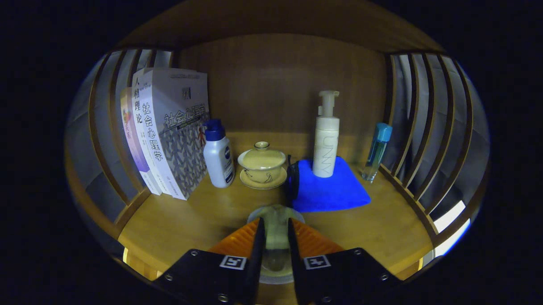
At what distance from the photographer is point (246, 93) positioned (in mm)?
284

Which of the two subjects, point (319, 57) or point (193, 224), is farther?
point (319, 57)

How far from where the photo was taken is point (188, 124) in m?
0.228

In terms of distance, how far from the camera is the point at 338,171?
269 millimetres

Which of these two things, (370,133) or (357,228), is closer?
(357,228)

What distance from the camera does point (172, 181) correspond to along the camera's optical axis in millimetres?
195

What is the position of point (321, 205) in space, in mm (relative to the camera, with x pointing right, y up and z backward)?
(75, -92, -197)

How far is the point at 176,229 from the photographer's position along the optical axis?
15.4cm

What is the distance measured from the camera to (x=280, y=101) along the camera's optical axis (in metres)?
0.290

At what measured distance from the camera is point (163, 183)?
0.205 m

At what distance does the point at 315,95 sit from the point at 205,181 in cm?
30.4

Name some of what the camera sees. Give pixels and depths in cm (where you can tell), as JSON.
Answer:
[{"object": "upright white pump bottle", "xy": [325, 148], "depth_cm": 24.0}, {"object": "small clear glass cup", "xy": [275, 235]}, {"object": "smooth wooden panel", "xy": [276, 86], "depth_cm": 27.4}, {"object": "light blue cap", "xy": [383, 133], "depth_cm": 20.9}, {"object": "dark blue cap", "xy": [214, 133], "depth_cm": 21.1}, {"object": "slatted side wall", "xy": [427, 135]}]

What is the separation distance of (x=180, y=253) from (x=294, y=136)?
13.07 inches

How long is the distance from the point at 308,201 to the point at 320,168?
0.267 feet

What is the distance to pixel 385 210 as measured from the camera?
174 mm

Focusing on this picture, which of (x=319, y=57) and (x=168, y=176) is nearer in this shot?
(x=168, y=176)

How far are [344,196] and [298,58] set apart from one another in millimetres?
315

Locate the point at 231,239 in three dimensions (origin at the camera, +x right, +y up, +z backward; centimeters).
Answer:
(-3.2, -7.7, -9.1)
